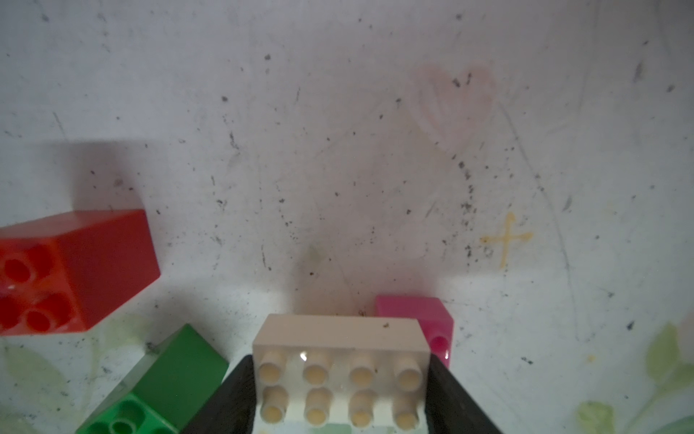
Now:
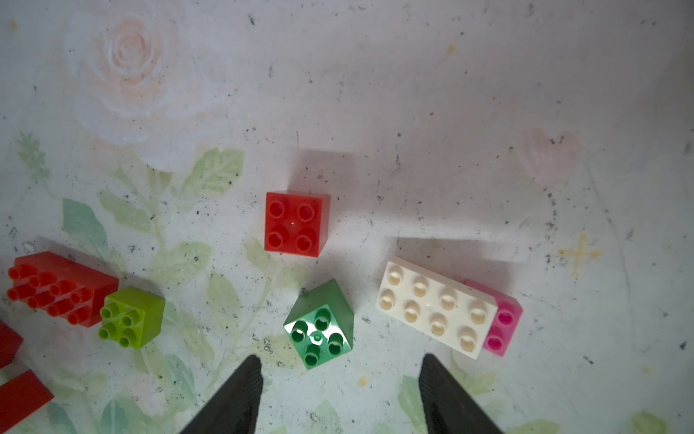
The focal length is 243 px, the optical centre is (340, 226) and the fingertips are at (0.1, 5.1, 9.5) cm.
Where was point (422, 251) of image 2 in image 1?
[300, 268]
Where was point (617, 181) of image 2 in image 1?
[548, 131]
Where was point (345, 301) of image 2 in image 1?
[211, 349]
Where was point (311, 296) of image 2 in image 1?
[161, 351]
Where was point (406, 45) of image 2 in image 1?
out of view
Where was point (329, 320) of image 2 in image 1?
[140, 418]
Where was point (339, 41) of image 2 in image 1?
out of view
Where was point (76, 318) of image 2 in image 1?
out of view
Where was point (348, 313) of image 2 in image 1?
[218, 365]
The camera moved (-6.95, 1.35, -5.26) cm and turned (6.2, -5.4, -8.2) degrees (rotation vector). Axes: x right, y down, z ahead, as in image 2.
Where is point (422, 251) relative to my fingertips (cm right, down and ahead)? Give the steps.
Same point in image 1: (300, 268)
Lens distortion: small
Without the rotation = (300, 268) rotated by (-6.2, 5.4, 8.2) degrees = (315, 290)
Parallax in x = 315 - 422 = -107 px
Pixels from centre = 315 - 340 = -25 px
Depth = (focal length · move right - pixels from centre · move ahead) / parallax = (243 · (-6.95) - (-25) · (-5.26)) / (-107) = (-1688.85 - 131.5) / (-107) = -1820.35 / (-107) = 17.0 cm
Right of the camera = (x - centre x) · depth / focal length = (422 - 340) · 17.0 / 243 = 5.7 cm
Down from the camera = (y - centre y) · depth / focal length = (251 - 226) · 17.0 / 243 = 1.7 cm
From the fingertips = (right, down, depth) - fingertips = (5.7, 1.7, 17.0) - (0.1, 5.1, 9.5) = (5.6, -3.4, 7.5) cm
Is that point where the fingertips would close? no
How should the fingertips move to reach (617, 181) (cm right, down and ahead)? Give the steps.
Same point in image 1: (548, 131)
Lens distortion: small
Without the rotation = (548, 131) rotated by (-6.2, 5.4, 8.2) degrees = (594, 187)
Parallax in x = 594 - 617 = -23 px
Pixels from centre = 594 - 340 = 254 px
Depth = (focal length · move right - pixels from centre · move ahead) / parallax = (243 · (-6.95) - 254 · (-5.26)) / (-23) = (-1688.85 - (-1336.04)) / (-23) = -352.81 / (-23) = 15.3 cm
Right of the camera = (x - centre x) · depth / focal length = (617 - 340) · 15.3 / 243 = 17.4 cm
Down from the camera = (y - centre y) · depth / focal length = (181 - 226) · 15.3 / 243 = -2.8 cm
From the fingertips = (right, down, depth) - fingertips = (17.4, -2.8, 15.3) - (0.1, 5.1, 9.5) = (17.3, -7.9, 5.8) cm
Is that point where the fingertips would close? no
